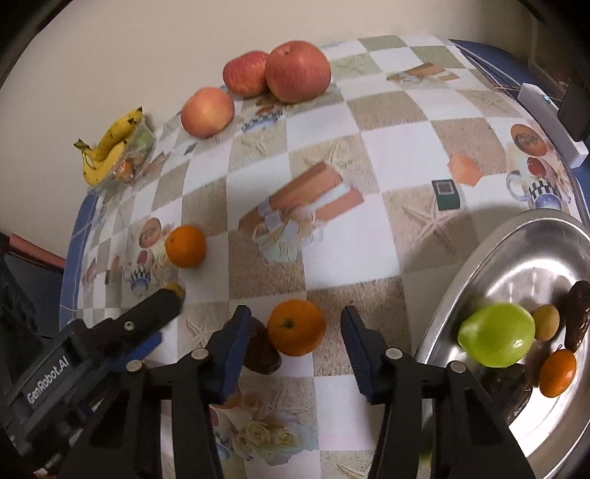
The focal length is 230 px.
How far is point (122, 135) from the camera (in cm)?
27.3
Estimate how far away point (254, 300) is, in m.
0.17
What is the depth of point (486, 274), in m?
0.10
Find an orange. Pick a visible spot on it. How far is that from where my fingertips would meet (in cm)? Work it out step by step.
Where the fingertips would meet: at (295, 315), depth ~ 12.9 cm
Orange: at (295, 325), depth ~ 12.6 cm
Forward = object depth - fingertip depth = 12.6 - 12.9 = -0.3 cm
Right of the fingertips ~ 0.0 cm
Down from the fingertips ~ 0.5 cm
Distance = sqrt(forward**2 + right**2 + down**2) = sqrt((-0.3)**2 + 0.0**2 + 0.5**2) = 0.6 cm
